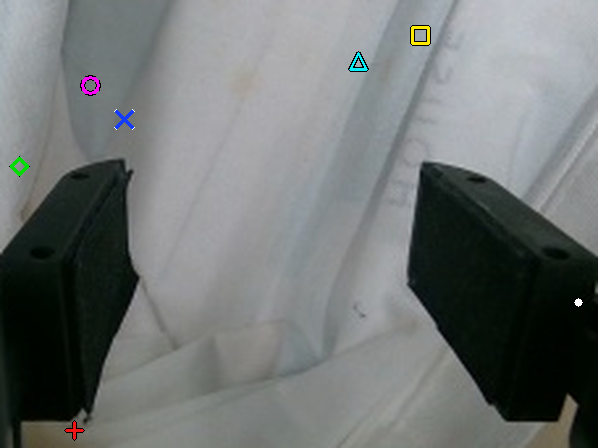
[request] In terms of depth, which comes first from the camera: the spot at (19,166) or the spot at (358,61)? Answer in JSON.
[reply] {"value": "spot at (19,166)"}
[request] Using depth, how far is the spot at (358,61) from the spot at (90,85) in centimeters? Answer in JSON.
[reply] {"value_cm": 9.1}
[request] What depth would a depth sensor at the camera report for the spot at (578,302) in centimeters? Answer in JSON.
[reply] {"value_cm": 8.1}
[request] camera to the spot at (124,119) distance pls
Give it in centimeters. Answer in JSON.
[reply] {"value_cm": 19.0}
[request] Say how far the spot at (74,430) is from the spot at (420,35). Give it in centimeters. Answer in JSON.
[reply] {"value_cm": 15.2}
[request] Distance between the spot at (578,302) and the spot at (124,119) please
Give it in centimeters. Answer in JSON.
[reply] {"value_cm": 15.3}
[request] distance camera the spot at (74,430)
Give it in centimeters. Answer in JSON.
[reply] {"value_cm": 16.0}
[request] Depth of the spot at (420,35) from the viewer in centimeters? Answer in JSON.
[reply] {"value_cm": 16.8}
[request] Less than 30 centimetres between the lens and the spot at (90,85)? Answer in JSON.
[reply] {"value": true}
